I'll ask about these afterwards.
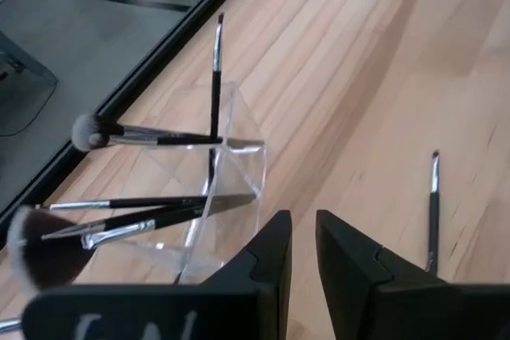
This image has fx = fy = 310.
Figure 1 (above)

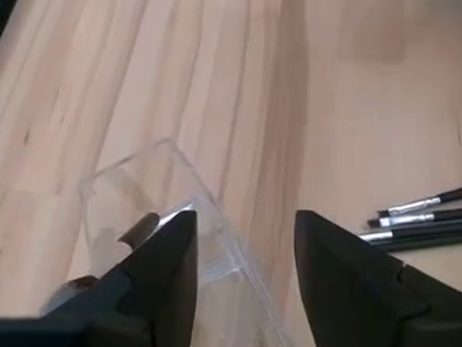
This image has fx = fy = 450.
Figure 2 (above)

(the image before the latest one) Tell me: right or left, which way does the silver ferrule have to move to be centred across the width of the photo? right
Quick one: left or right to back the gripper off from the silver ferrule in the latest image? left
